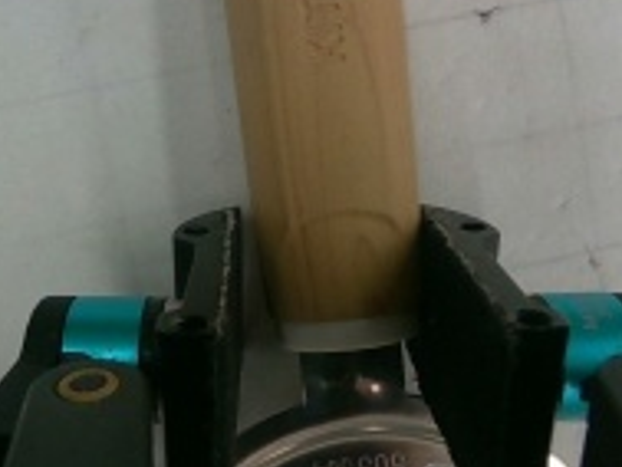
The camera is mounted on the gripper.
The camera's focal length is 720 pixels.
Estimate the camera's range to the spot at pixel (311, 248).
8.3 centimetres
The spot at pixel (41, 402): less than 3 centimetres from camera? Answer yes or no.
no
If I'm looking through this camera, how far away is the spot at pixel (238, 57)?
8.6 centimetres
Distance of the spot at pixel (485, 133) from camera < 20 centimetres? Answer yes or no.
yes
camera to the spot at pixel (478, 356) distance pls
7.2 centimetres
